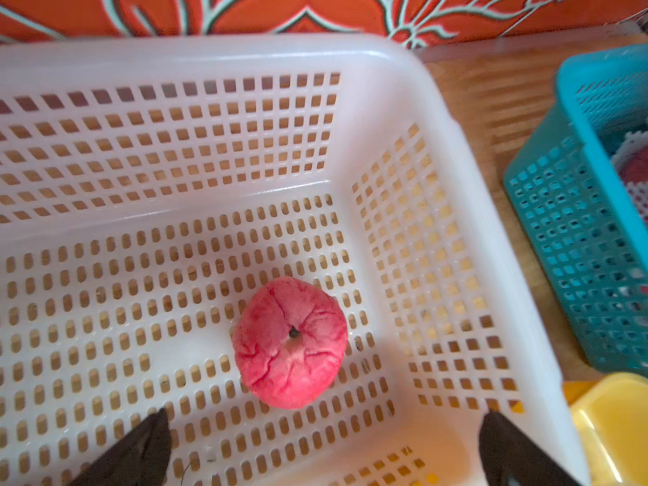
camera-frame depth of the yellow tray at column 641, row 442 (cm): 24
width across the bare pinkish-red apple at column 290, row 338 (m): 0.06
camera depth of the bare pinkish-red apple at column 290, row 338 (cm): 16
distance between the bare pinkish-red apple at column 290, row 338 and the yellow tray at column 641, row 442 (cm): 28
